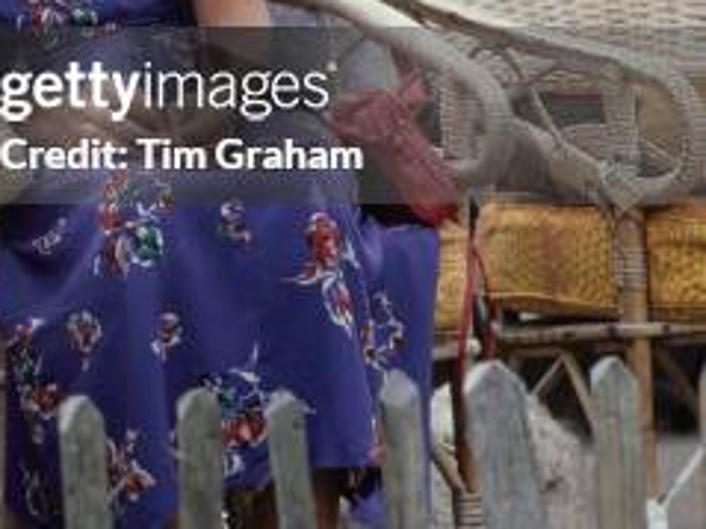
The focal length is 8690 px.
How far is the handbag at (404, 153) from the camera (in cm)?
1189.1
